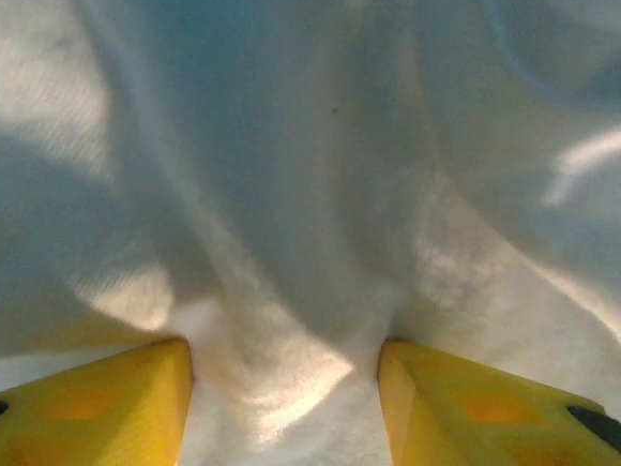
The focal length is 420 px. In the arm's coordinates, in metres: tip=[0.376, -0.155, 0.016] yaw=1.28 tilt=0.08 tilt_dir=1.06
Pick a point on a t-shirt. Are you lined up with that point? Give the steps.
T-shirt: pixel (278, 166)
Where the gripper would land: (284, 361)
Offset right in the image ~ -0.001 m
Offset up in the image ~ 0.046 m
Image right, in the arm's axes = (cos(yaw), sin(yaw)) = (cos(1.28), sin(1.28)) = (0.287, 0.958)
Image up, in the arm's axes = (-sin(yaw), cos(yaw)) = (-0.958, 0.287)
Move = offset right * image right + offset up * image up = -0.001 * (0.287, 0.958) + 0.046 * (-0.958, 0.287) = (-0.044, 0.012) m
Goal = tip + move = (0.376, -0.155) + (-0.044, 0.012) = (0.332, -0.143) m
Distance to move = sqrt((-0.044)**2 + 0.012**2) = 0.046 m
Lined up (within 0.02 m)? 0.046 >= 0.02, so no
